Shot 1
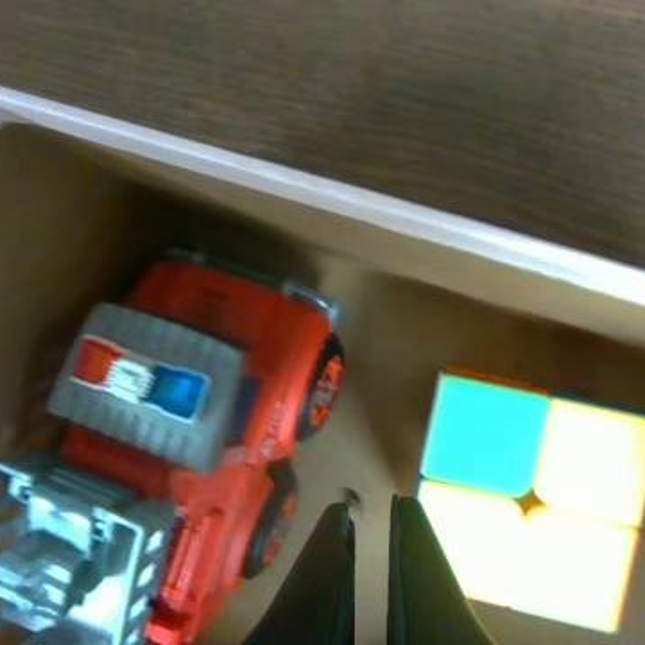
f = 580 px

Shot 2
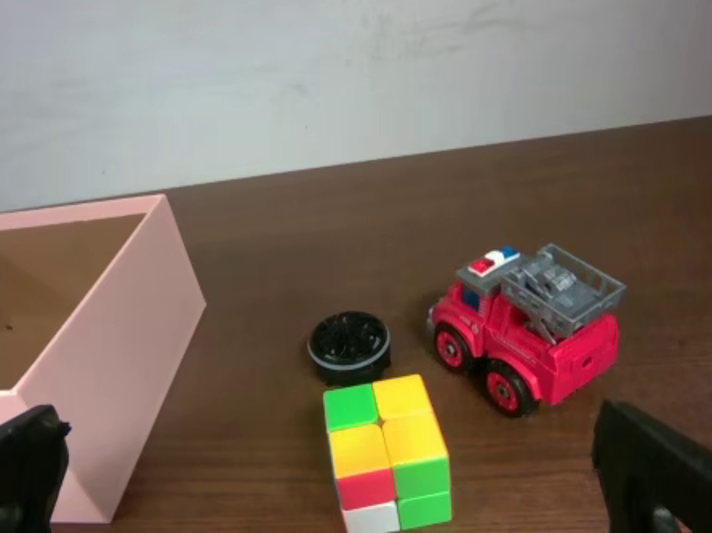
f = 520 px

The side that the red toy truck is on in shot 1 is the left.
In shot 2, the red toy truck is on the right.
